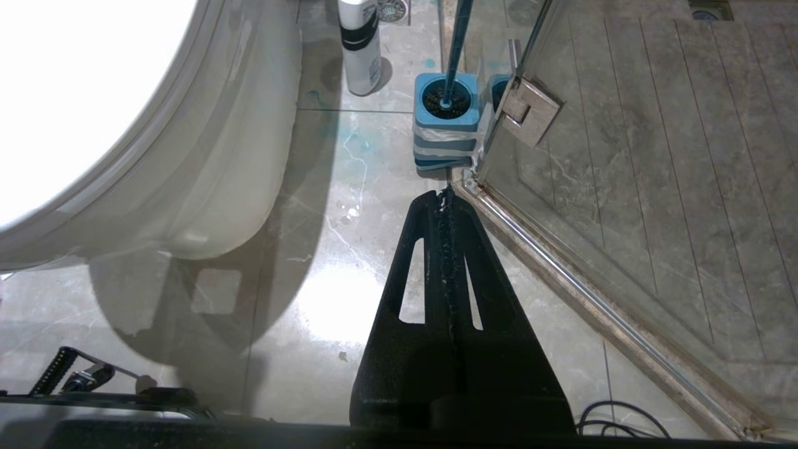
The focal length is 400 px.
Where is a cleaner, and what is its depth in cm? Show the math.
Pixel: (360, 50)
Opposite edges: (342, 48), (379, 47)
Size in the image = √((379 - 342)² + (48 - 47)²) = 37 px
Physical size ≈ 6.7 cm
Depth = focal length × physical size / size in the image = 400 × 6.7 / 37 = 72.4 cm
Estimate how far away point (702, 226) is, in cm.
43.2
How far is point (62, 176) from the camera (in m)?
0.239
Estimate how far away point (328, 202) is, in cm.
74.8
